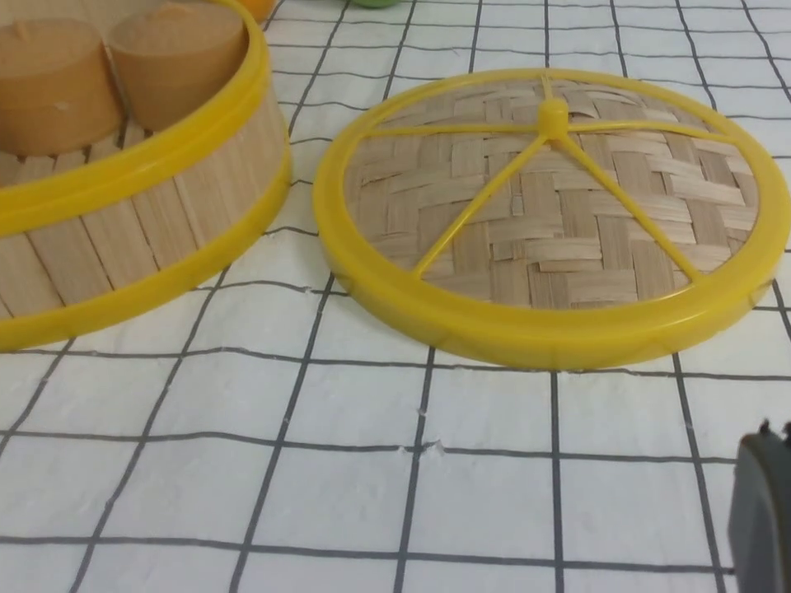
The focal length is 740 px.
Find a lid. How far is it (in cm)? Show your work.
Position in the image: (551, 217)
Endpoints: (314, 205), (790, 233)
Apparent size = sqrt((790 - 314)^2 + (233 - 205)^2) = 477 px
Actual size ≈ 22.2 cm
Depth = focal length * actual size / apparent size = 740 * 22.2 / 477 = 34.4 cm
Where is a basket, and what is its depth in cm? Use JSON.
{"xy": [113, 239], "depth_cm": 30.3}
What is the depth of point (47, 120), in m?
0.354
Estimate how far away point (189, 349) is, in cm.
31.9
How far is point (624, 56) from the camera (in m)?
0.514
